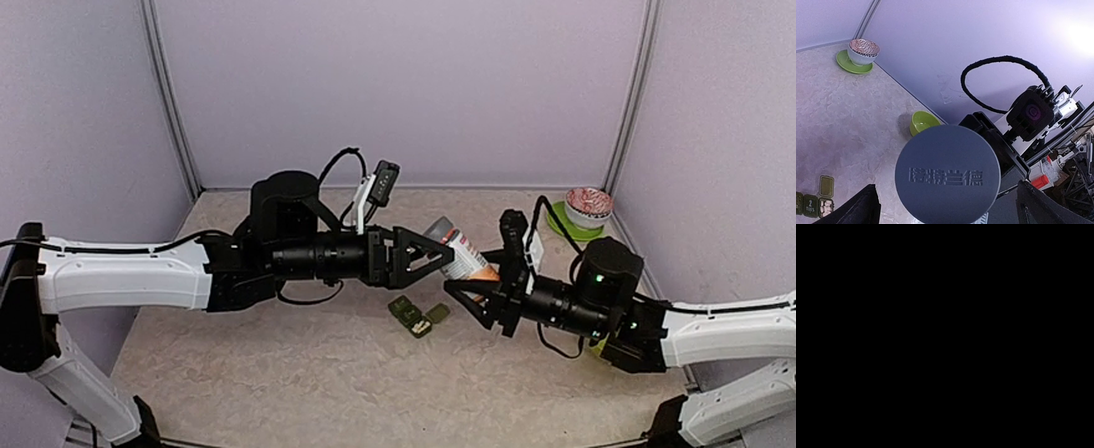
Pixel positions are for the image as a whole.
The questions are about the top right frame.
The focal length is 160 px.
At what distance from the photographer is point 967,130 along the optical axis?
77 millimetres

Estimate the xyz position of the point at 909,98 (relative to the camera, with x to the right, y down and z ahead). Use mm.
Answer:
(-137, -52, 616)

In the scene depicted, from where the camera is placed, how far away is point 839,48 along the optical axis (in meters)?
0.53

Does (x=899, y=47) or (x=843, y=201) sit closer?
(x=843, y=201)

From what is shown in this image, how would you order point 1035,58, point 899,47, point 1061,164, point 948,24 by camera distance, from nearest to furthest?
point 1035,58 < point 948,24 < point 899,47 < point 1061,164

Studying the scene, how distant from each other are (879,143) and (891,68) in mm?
431

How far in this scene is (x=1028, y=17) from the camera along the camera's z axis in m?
0.47

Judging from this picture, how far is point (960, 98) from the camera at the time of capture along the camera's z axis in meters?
0.69

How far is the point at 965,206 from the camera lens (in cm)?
6.4

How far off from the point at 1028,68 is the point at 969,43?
1.581 ft

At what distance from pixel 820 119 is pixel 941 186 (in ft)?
1.30

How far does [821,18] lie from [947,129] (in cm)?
65.4

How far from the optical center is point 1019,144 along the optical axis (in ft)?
0.57

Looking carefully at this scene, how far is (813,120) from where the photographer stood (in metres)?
0.31

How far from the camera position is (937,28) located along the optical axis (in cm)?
58.9

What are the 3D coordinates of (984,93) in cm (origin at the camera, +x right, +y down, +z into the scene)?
(15.6, -7.7, 64.8)

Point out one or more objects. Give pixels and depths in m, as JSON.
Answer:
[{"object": "green bowl", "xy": [924, 122], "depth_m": 0.541}, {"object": "cap", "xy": [947, 175], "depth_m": 0.070}]

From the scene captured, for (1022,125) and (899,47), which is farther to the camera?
(899,47)
